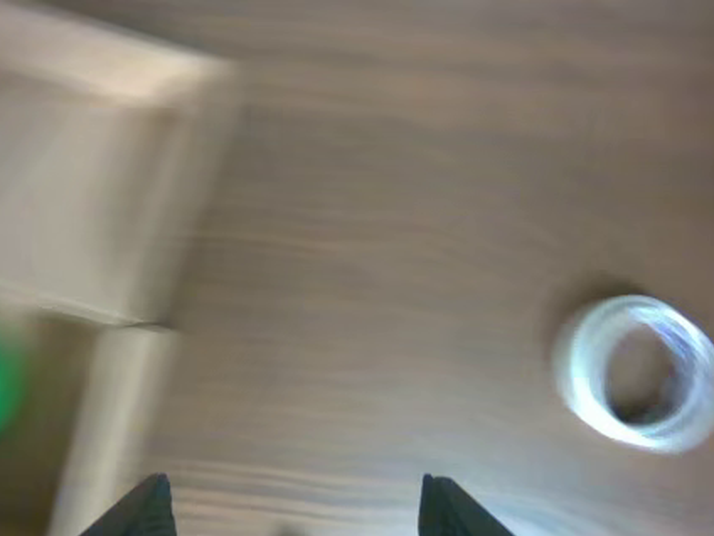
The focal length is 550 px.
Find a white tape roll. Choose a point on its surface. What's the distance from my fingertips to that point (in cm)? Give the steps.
Where the fingertips would meet: pixel (298, 502), depth ≈ 9.5 cm
White tape roll: pixel (617, 317), depth ≈ 37.6 cm
Ahead = object depth − fingertip depth = 37.6 − 9.5 = 28.1 cm
Right of the fingertips ≈ 21.9 cm
Down from the fingertips ≈ -2.4 cm
Total distance = √(ahead² + right² + down²) = √(28.1² + 21.9² + (-2.4)²) = 35.7 cm
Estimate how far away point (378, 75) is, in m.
0.38
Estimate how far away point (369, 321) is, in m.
0.36
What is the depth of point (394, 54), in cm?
38.4
